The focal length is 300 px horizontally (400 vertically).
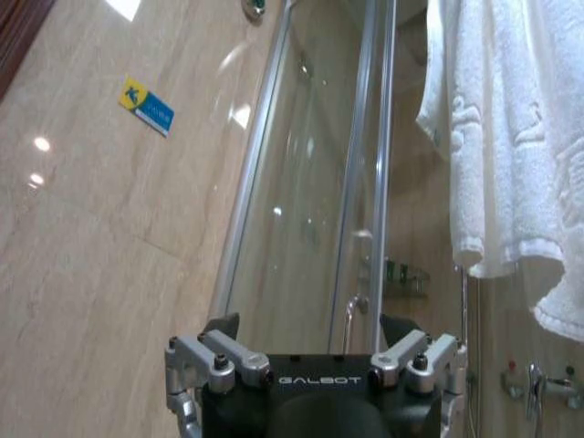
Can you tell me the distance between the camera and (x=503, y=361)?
100.4 cm

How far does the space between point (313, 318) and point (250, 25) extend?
2.641ft

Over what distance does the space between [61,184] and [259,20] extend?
2.410 feet

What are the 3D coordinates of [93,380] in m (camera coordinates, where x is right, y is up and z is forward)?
(-0.408, -0.237, 0.597)

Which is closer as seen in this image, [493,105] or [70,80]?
[493,105]

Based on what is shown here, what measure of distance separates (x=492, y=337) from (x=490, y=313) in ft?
0.206

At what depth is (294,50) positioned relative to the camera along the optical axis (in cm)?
109.5

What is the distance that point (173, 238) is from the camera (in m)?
0.742

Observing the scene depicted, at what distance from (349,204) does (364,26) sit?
1.270ft

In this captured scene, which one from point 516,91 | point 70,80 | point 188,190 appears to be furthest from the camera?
point 188,190

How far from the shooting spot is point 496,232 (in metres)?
0.390

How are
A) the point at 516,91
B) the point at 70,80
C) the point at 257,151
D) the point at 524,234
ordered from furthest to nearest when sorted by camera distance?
1. the point at 257,151
2. the point at 70,80
3. the point at 516,91
4. the point at 524,234

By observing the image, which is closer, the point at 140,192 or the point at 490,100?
the point at 490,100

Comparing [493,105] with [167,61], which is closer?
[493,105]

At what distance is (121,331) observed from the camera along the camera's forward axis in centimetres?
64.0

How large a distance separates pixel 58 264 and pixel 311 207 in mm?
517

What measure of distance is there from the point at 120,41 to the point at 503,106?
80.2 centimetres

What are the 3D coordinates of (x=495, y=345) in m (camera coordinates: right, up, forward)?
(0.708, -0.319, 1.032)

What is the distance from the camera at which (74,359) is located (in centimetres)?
57.9

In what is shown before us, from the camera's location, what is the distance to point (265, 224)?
2.570ft

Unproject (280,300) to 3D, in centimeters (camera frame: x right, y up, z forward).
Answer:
(-3.0, -12.4, 64.2)

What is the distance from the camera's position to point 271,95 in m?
0.996

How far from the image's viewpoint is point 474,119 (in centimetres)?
43.6
